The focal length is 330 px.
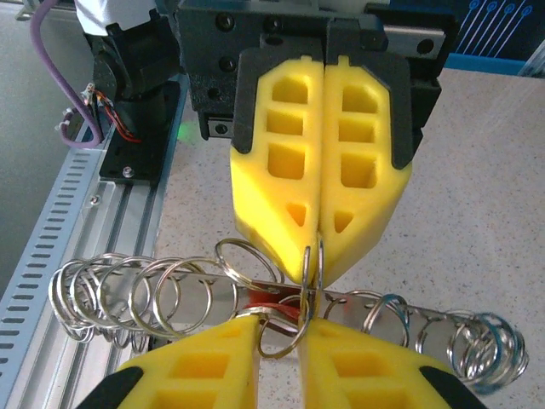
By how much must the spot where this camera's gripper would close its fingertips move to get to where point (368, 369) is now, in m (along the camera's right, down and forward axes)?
(0.019, 0.000, -0.022)

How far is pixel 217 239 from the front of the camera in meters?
0.377

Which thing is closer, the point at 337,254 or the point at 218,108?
the point at 337,254

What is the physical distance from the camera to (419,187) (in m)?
0.463

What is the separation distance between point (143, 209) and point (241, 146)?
32.9 cm

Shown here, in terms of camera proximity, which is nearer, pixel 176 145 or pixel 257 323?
pixel 257 323

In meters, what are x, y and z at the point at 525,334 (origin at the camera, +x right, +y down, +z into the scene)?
(0.273, 0.137, 0.357)

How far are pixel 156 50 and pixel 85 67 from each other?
25.4cm

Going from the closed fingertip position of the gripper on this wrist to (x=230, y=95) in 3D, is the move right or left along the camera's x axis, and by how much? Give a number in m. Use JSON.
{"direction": "left", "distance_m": 0.019}

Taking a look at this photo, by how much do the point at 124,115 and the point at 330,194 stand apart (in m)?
0.378

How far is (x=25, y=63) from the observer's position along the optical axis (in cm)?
51.1

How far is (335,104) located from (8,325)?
356 millimetres

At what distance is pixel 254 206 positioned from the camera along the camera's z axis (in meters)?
0.091

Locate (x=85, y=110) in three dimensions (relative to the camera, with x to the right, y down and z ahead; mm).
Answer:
(-173, -90, 304)

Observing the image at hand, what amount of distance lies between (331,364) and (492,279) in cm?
41.4

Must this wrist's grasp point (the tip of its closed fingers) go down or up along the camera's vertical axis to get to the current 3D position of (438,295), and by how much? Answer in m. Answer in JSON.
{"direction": "down", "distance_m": 0.063}

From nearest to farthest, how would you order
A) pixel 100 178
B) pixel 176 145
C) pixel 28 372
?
pixel 28 372 → pixel 100 178 → pixel 176 145

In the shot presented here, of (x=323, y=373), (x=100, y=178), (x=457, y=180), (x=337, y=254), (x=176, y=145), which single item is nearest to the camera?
(x=323, y=373)

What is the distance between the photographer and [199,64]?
4.94 inches

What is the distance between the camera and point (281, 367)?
1.013ft

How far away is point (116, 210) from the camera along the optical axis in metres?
0.382

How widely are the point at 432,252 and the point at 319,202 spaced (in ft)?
1.207

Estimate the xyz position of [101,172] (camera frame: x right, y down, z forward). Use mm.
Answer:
(-206, -42, 397)

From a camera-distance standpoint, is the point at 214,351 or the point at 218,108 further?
the point at 218,108

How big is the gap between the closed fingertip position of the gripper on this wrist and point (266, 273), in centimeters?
27.2

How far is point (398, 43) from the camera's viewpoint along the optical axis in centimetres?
12.6

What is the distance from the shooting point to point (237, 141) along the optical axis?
92mm
